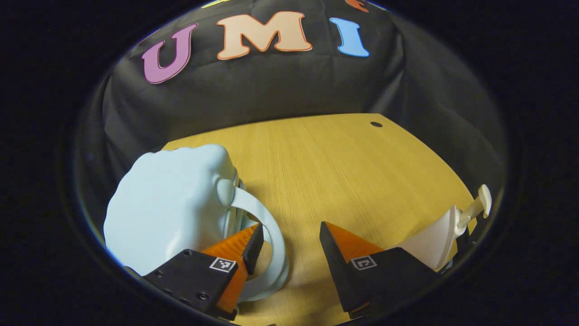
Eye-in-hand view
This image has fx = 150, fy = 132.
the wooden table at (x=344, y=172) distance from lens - 308 millimetres
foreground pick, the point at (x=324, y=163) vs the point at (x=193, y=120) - the point at (x=324, y=163)
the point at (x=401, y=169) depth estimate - 296 millimetres
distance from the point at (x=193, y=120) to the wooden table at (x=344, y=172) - 600 millimetres
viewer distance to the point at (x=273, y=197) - 272 millimetres
